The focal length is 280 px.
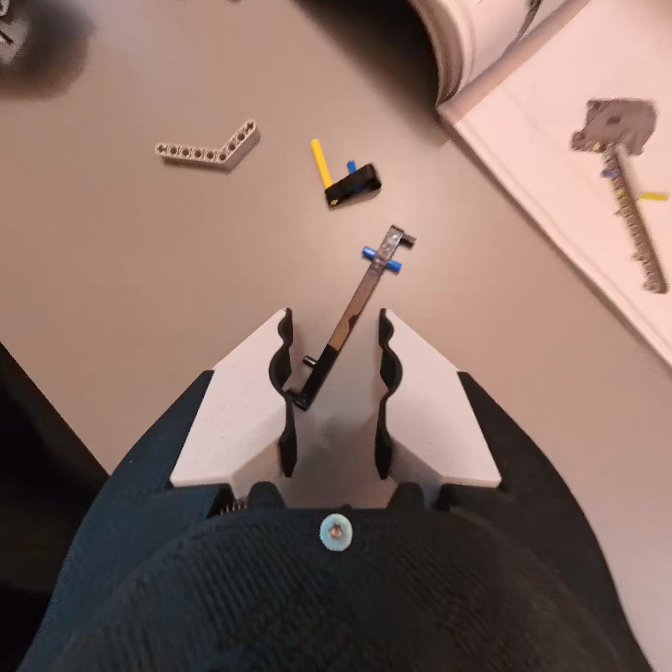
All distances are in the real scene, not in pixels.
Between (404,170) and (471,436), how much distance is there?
15.1 centimetres

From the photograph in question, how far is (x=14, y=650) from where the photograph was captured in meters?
0.166

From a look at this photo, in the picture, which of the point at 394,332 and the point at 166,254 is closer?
the point at 394,332

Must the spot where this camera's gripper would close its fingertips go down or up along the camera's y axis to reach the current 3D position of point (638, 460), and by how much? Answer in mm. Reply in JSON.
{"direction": "down", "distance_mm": 80}

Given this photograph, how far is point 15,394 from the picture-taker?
7.73 inches

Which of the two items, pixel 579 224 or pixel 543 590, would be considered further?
pixel 579 224

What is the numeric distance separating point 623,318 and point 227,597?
206 millimetres

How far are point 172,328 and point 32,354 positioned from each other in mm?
105

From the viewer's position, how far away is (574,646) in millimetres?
38

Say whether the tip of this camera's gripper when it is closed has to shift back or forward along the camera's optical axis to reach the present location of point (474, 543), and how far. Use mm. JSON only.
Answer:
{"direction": "back", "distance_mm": 104}

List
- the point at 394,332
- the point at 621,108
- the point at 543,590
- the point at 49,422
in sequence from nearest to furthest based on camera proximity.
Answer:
the point at 543,590, the point at 394,332, the point at 621,108, the point at 49,422

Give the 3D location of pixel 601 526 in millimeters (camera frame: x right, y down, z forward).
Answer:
(144, 103, 152)

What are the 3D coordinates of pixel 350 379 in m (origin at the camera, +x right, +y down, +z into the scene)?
(0.009, 0.026, 0.168)

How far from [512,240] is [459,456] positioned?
13.9 centimetres

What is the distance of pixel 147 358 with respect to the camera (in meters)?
0.184

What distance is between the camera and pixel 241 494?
65 mm

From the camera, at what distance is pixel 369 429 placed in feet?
0.549

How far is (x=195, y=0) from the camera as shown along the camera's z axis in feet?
0.573

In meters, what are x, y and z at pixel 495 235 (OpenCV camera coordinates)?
(0.089, -0.056, 0.157)

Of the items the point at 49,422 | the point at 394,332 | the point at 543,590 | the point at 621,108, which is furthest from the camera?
the point at 49,422

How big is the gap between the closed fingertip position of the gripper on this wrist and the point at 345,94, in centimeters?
12.8

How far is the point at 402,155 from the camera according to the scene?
0.532ft

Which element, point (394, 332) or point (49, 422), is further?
point (49, 422)

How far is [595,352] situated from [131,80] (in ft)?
1.059

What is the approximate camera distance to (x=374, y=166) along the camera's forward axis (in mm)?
164

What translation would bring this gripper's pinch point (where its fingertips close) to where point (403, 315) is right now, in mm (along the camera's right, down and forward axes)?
(39, 2, 11)

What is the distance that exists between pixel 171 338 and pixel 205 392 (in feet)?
0.393
